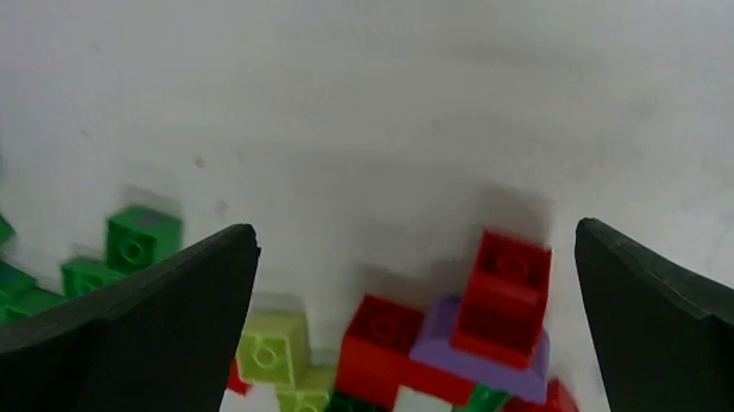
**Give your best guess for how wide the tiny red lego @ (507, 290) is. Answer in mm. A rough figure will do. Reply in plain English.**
32 mm or so.

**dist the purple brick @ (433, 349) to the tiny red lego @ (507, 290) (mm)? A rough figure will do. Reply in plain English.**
roughly 46 mm

